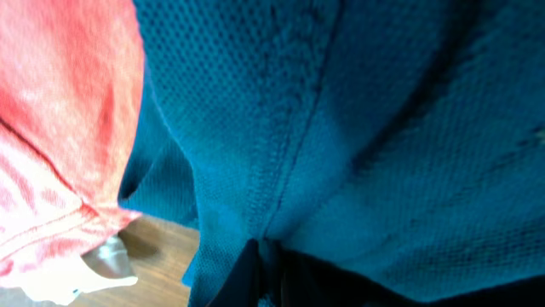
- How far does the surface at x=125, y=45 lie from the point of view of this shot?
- Around 0.075 m.
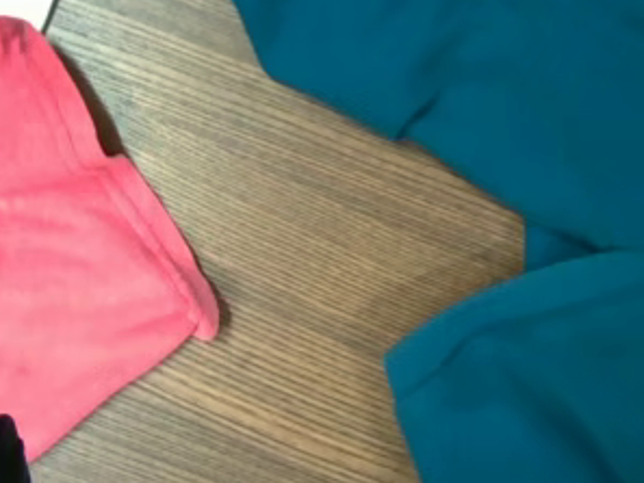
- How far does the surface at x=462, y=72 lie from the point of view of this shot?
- Around 0.285 m.
